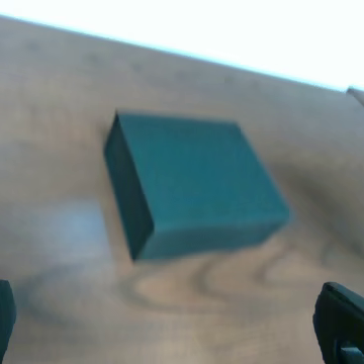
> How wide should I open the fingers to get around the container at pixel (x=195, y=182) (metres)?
0.212
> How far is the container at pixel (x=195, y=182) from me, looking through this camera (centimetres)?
39.9
